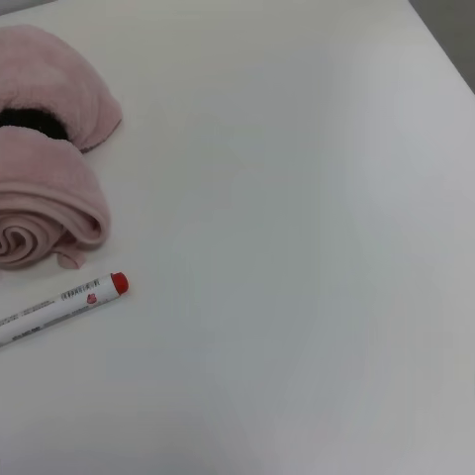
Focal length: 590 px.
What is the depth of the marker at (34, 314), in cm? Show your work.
Real span ≈ 1.6 cm
Opposite edges: (31, 307), (40, 329)
Apparent span = sqrt((40 - 31)^2 + (329 - 307)^2) = 24 px
Distance = focal length * real span / apparent span = 590 * 1.6 / 24 = 39.3 cm
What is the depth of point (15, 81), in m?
0.445
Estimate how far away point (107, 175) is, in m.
0.479
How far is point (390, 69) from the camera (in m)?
0.527
